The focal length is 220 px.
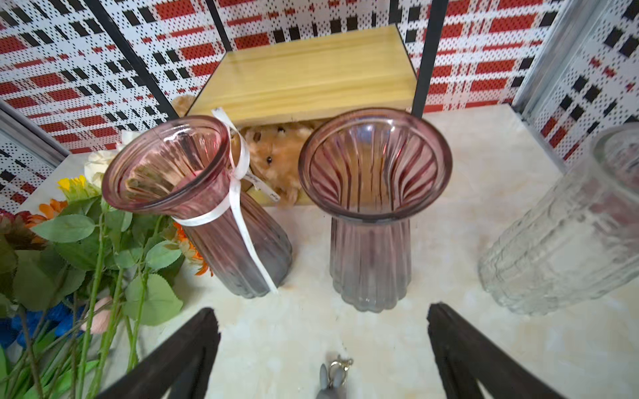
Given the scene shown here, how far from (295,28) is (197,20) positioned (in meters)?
0.180

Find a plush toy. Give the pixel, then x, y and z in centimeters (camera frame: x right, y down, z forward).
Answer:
[277, 155], at (-6.7, -5.7, 33.5)

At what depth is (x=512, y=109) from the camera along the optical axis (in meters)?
0.495

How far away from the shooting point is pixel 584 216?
154mm

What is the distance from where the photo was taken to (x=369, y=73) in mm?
284

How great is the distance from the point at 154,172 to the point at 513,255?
13.95 inches

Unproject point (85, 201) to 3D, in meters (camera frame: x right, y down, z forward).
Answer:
(-0.376, 0.008, 0.355)

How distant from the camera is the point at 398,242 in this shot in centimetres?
17.3

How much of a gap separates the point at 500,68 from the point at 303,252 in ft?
1.694

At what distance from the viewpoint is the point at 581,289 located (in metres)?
0.188

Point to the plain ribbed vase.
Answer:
(371,213)

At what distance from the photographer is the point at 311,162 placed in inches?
6.41

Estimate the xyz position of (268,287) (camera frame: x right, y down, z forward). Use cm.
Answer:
(-7.1, 11.3, 29.5)

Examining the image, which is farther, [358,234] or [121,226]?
[121,226]

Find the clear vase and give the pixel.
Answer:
(559, 234)

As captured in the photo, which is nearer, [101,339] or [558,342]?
[558,342]

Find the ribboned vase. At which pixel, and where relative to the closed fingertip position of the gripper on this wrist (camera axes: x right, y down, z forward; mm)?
[207,207], offset (-96, -42, 90)

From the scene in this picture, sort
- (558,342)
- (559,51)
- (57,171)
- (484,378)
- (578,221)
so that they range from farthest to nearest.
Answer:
1. (57,171)
2. (559,51)
3. (558,342)
4. (578,221)
5. (484,378)

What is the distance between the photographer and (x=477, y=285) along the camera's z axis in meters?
0.287

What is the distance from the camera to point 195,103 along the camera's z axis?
1.000 ft

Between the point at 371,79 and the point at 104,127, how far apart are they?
71.6cm
